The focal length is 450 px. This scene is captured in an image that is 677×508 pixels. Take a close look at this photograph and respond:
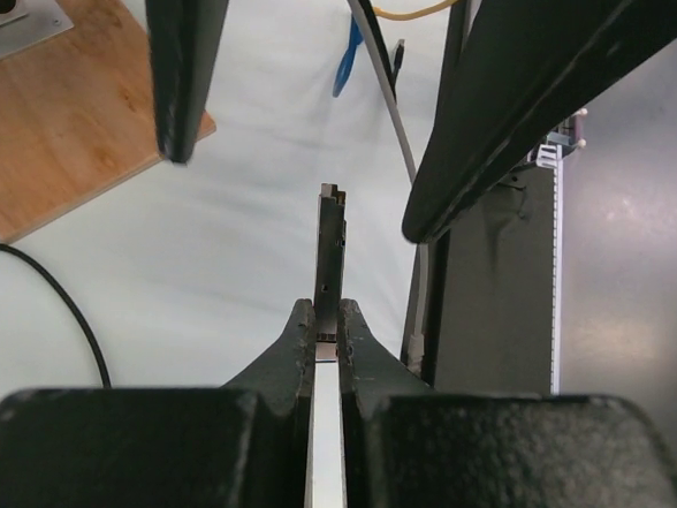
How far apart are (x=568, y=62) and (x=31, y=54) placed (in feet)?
1.711

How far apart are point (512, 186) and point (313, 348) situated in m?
0.451

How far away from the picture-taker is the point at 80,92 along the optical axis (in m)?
0.433

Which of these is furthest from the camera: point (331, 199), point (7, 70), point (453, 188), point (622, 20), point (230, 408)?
point (7, 70)

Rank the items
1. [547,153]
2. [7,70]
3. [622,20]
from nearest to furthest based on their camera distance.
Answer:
[622,20], [7,70], [547,153]

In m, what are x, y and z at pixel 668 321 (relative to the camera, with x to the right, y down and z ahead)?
(0.357, 0.074, 0.485)

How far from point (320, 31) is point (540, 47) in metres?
0.498

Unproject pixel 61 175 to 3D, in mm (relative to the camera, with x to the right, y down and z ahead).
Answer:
(-254, -72, 408)

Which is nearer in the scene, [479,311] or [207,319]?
[207,319]

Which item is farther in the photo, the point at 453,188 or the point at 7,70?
the point at 7,70

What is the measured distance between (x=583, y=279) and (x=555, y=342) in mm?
81

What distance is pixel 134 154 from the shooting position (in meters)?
0.426

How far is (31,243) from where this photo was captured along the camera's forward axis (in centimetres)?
39.6

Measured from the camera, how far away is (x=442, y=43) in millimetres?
547

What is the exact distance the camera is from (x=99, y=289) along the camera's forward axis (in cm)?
39.5

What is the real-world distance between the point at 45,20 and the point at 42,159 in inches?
6.04

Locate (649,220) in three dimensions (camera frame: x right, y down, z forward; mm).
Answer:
(362, -39, 522)

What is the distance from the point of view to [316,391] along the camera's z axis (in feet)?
1.313

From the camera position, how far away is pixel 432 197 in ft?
0.348

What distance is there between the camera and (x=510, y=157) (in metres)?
0.087

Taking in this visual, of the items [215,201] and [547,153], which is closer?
[215,201]

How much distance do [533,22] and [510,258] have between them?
1.361ft

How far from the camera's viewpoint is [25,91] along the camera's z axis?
0.424m
